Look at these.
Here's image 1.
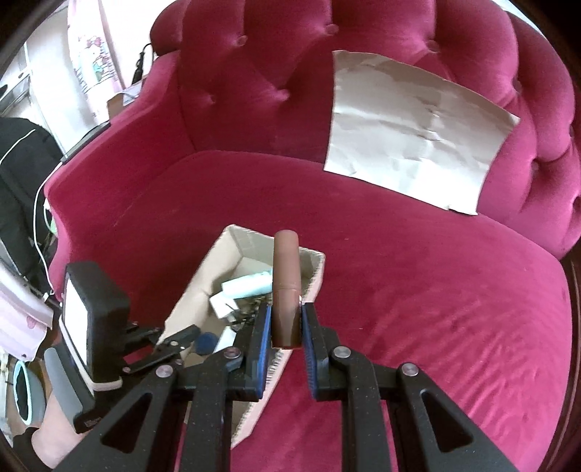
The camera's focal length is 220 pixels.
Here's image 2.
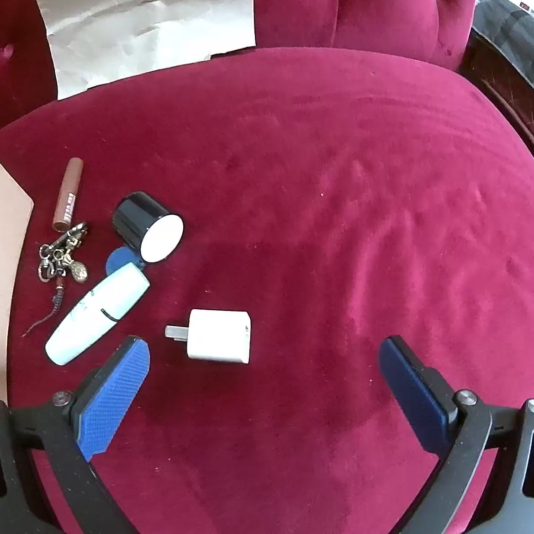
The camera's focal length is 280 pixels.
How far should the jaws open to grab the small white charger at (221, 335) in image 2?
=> To fit around the small white charger at (221, 335) in image 2, the fingers should spread 0.026 m.
